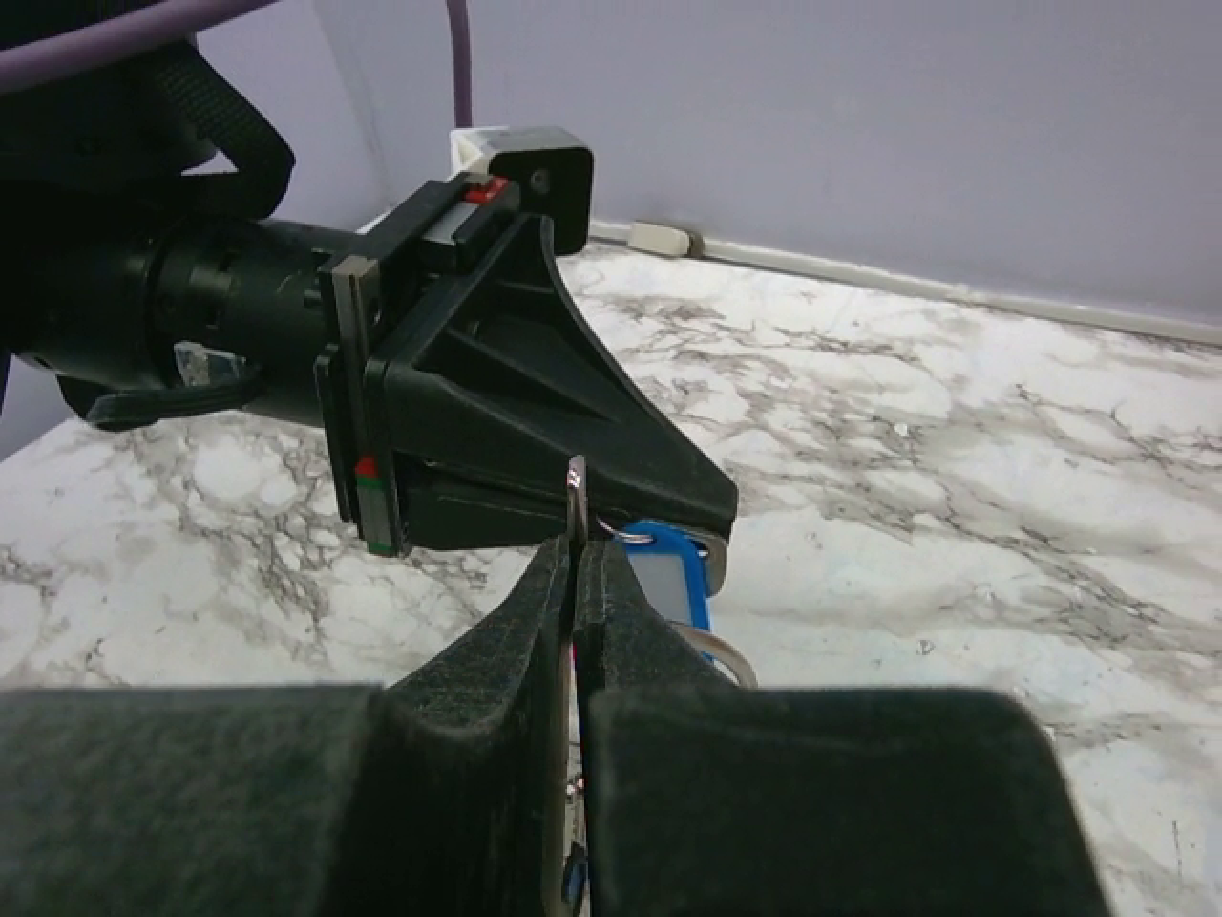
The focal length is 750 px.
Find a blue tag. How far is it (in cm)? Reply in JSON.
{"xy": [669, 564], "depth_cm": 17.0}
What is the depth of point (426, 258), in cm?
19.6
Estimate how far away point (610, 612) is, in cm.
10.3
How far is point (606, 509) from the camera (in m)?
0.171
